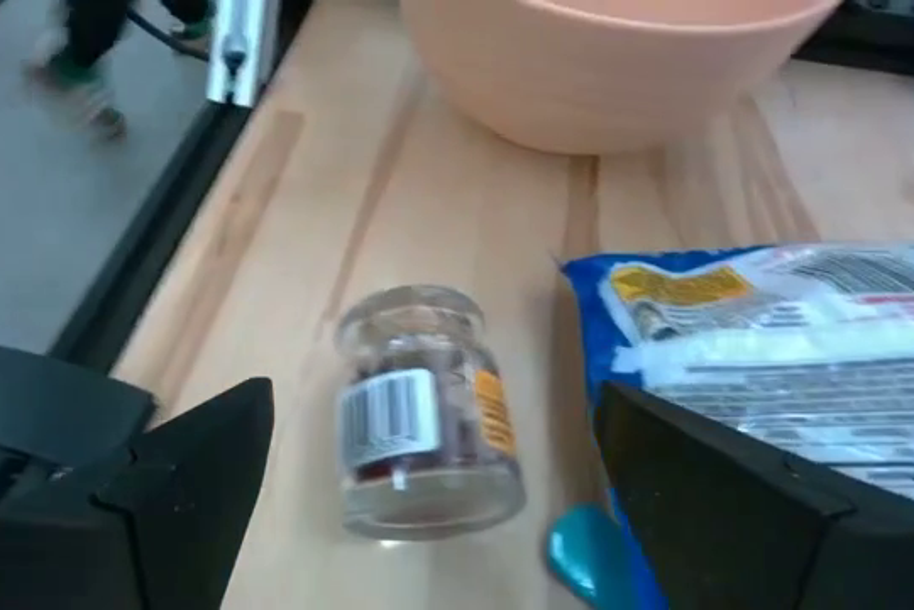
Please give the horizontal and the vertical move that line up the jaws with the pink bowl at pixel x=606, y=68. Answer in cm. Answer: 5.2 cm right; 6.4 cm up
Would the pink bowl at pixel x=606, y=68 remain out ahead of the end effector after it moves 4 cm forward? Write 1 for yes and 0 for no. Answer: 1
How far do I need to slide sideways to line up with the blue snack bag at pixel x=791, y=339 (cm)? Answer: 8.1 cm right
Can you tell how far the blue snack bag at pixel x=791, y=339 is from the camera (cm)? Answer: 12.3 cm
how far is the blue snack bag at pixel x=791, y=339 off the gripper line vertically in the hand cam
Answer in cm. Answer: 0.6 cm up
